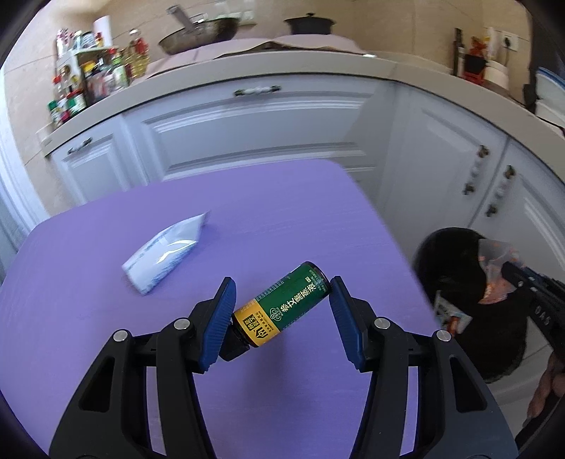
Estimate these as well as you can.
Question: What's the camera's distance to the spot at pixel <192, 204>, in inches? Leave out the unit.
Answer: 10.2

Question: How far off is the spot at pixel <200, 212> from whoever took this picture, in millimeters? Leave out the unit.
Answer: 247

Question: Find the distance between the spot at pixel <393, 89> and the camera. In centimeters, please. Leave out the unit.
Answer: 49.3

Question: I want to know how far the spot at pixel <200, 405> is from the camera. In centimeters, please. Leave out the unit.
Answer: 10.3

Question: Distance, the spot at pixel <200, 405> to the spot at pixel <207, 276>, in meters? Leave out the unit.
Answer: 0.110

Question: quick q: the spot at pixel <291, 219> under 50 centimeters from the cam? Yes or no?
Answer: Yes.

